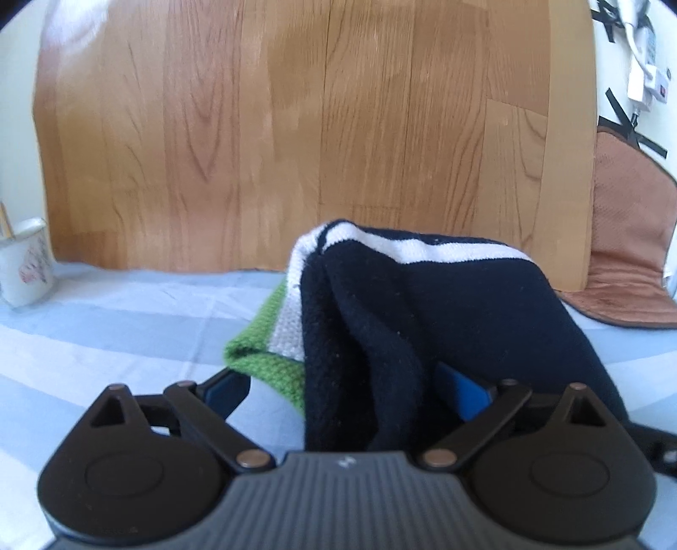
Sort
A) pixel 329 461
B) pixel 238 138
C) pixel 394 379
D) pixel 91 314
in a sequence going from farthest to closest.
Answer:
pixel 238 138, pixel 91 314, pixel 394 379, pixel 329 461

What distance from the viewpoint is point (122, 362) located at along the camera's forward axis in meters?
0.17

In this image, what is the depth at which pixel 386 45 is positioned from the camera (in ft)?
0.78

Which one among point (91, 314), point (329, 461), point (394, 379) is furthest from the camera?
point (91, 314)

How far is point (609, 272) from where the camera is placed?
0.34 m

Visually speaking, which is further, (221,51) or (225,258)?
(225,258)

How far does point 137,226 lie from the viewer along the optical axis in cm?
30.5

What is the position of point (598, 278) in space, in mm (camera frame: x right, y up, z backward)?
(354, 19, -342)

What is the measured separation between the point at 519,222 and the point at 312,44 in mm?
294

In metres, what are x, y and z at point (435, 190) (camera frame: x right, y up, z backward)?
(0.091, 0.105, -0.307)

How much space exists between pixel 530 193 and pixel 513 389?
30.5cm

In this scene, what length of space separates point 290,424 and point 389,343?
0.09 m

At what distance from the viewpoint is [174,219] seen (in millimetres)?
306

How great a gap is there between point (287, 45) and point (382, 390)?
0.31m

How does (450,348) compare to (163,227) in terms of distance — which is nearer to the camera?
(450,348)

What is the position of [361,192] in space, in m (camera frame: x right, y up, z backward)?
(0.014, 0.100, -0.307)

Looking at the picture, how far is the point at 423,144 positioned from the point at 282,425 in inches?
10.95

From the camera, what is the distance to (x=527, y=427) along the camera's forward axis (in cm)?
8.0

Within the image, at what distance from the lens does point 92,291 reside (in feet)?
0.83

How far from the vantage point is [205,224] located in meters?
0.31

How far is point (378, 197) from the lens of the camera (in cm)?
30.9

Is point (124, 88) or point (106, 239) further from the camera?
point (106, 239)

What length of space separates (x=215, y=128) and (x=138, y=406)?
287 millimetres
